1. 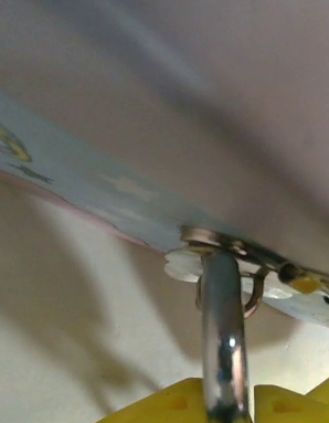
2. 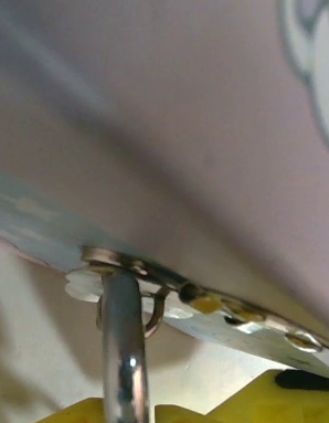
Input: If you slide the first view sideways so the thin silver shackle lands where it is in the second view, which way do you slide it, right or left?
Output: Left.
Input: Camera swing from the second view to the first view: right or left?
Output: Left.
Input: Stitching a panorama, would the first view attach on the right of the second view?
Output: No.
